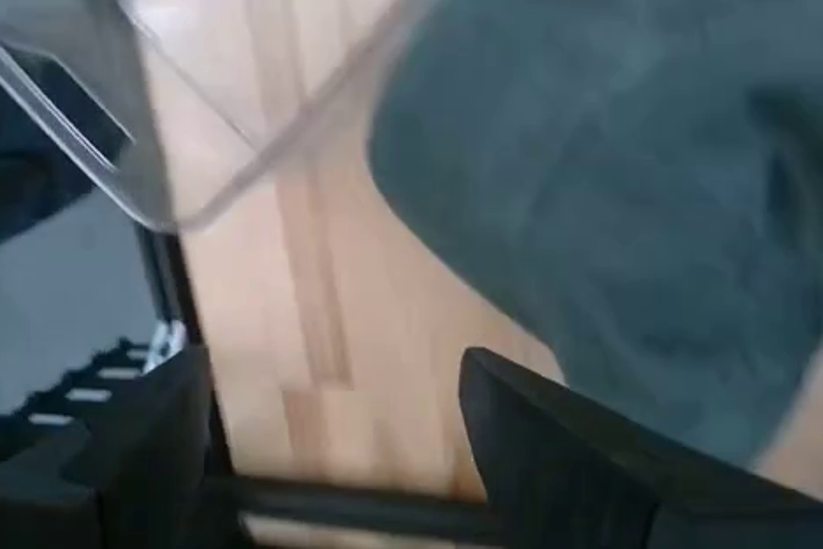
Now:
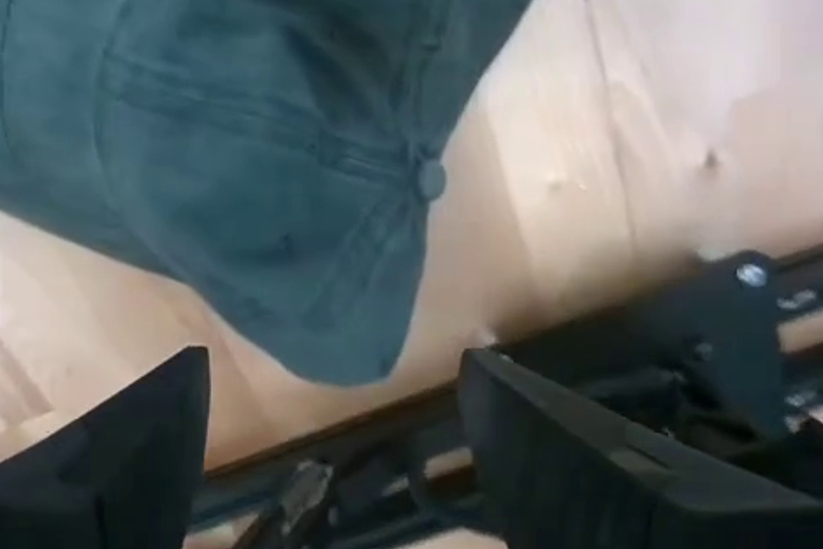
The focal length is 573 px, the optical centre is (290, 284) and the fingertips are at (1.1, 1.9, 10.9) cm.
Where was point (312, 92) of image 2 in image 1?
[765, 214]
